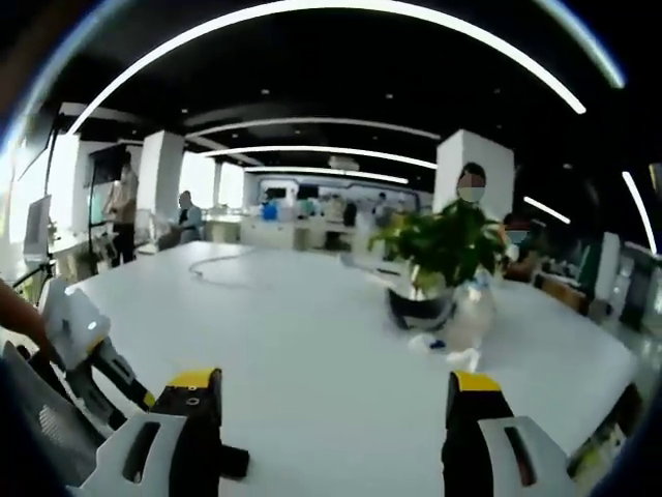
Which of point (x=248, y=201) and point (x=469, y=280) is at the greater distance from the camera? Point (x=248, y=201)
Depth-wise, point (x=284, y=148) or point (x=194, y=338): which comes first? Point (x=194, y=338)
How far back from the lens is point (x=279, y=418)? Answer in centimeters. 22.4cm
distance point (x=279, y=418) and point (x=194, y=338)
Answer in centimeters. 24.3cm
Based on this photo, what's the distance between point (x=378, y=130) and point (x=284, y=148)? Answer in centimeters. 222.2cm
What is the depth value of point (x=309, y=267)? Answer in centimeters. 90.8cm
I'd like the distance from the camera to point (x=378, y=130). Answer in centimeters. 353.8cm
